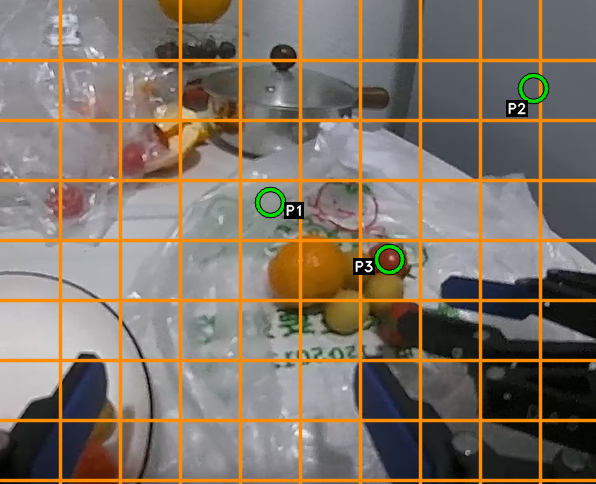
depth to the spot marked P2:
47.6 cm.
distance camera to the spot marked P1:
26.8 cm.
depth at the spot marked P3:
25.7 cm.
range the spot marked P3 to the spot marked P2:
42.6 cm.
